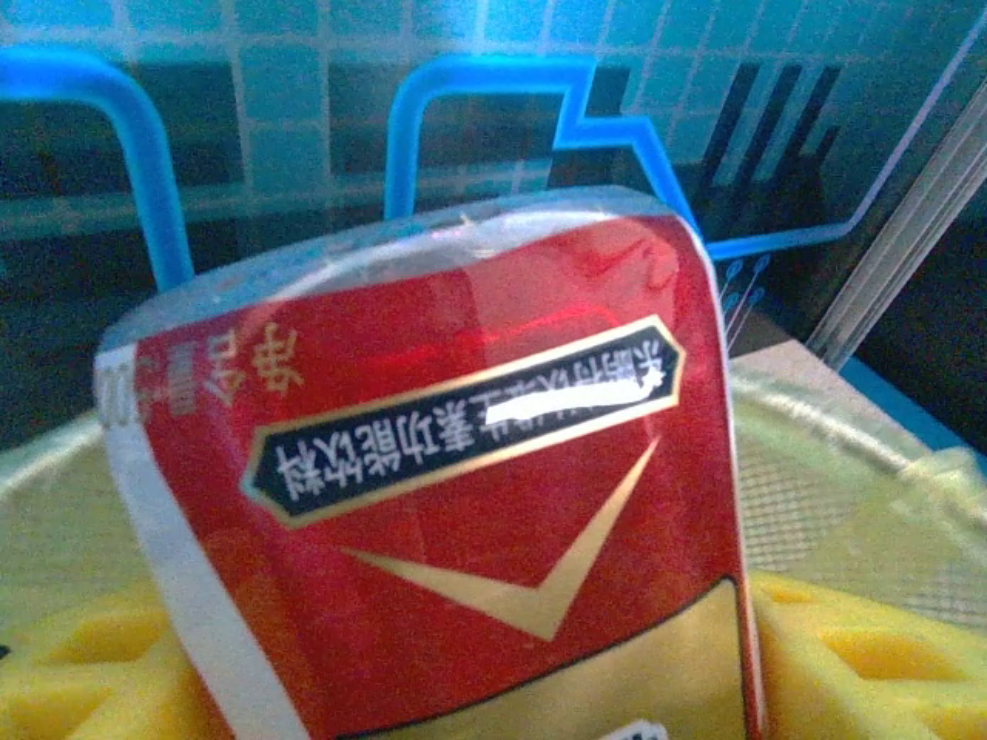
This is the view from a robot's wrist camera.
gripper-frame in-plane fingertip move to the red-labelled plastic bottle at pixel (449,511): 0.5 cm left, then 3.6 cm up
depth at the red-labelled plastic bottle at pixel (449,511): 5.6 cm
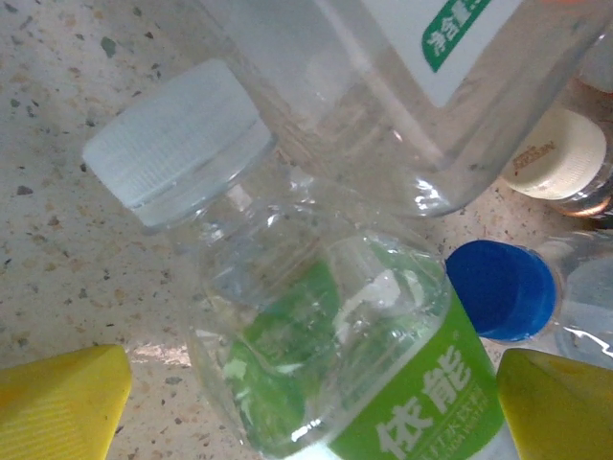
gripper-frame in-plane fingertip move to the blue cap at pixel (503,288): 5.6 cm right, then 0.7 cm up
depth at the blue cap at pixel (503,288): 10.9 cm
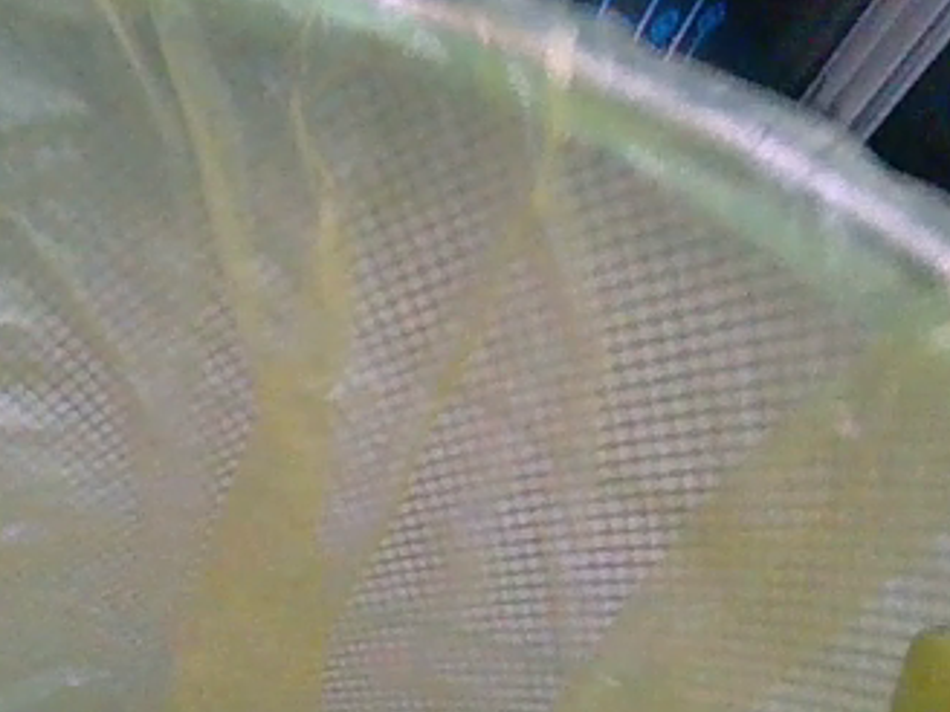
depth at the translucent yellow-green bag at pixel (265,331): 19.2 cm
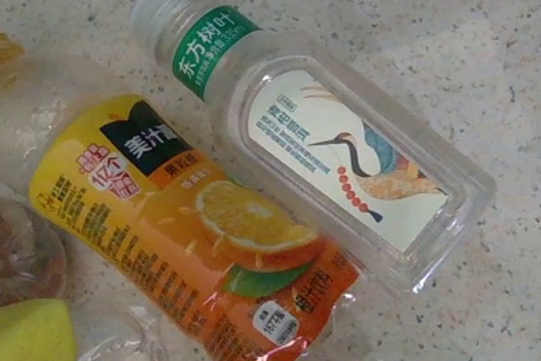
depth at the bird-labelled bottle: 19.3 cm
